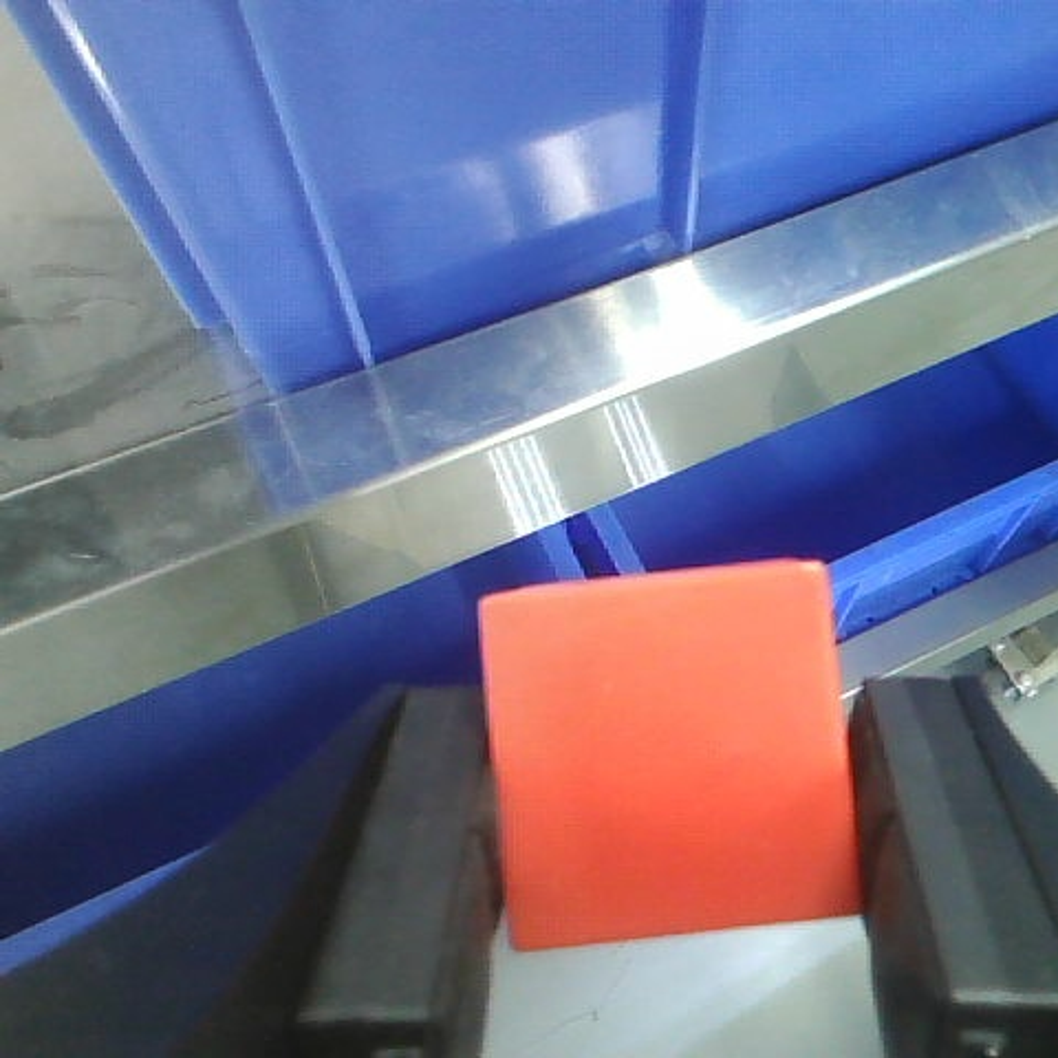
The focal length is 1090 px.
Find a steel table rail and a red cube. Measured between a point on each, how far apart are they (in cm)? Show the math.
Steel table rail: pixel (664, 364), depth ~ 31.1 cm
Red cube: pixel (664, 752), depth ~ 10.8 cm
Offset in the image plane ~ 6.0 cm
Depth offset = 31.1 - 10.8 = 20.3 cm
Total distance = sqrt(offset in the image plane**2 + depth offset**2) = sqrt(6.0**2 + 20.3**2) = 21.2 cm
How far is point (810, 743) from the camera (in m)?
0.11
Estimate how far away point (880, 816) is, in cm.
9.9
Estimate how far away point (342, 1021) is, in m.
0.07
